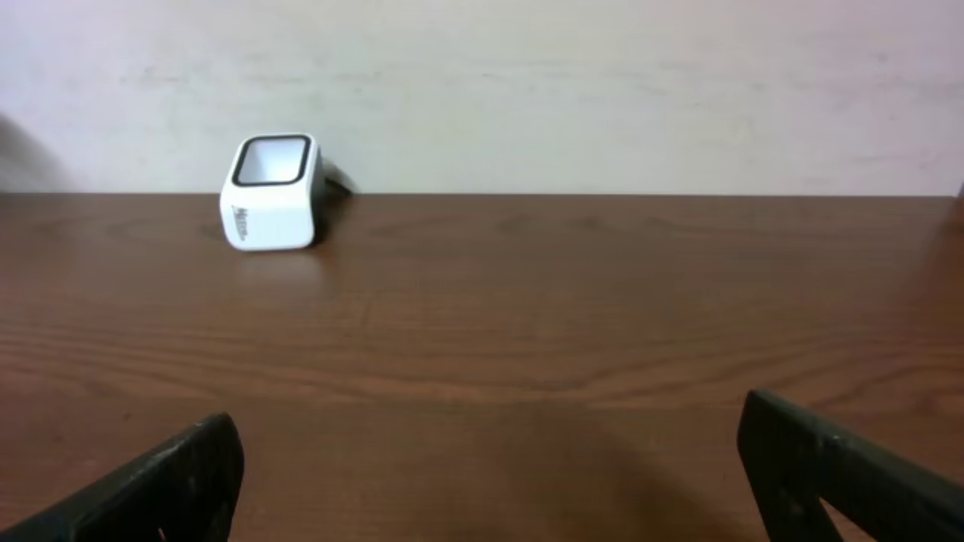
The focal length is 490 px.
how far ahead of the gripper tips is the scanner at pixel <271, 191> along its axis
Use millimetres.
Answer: Along the tool axis, the scanner at pixel <271, 191> sits beyond the tool tip by 379 millimetres.
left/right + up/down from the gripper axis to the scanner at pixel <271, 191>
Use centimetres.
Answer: To center the scanner at pixel <271, 191> on the tool axis, the gripper moves 19.9 centimetres left and 5.5 centimetres down.
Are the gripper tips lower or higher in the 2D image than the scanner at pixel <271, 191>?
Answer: In the 2D image, the gripper tips appear lower than the scanner at pixel <271, 191>.
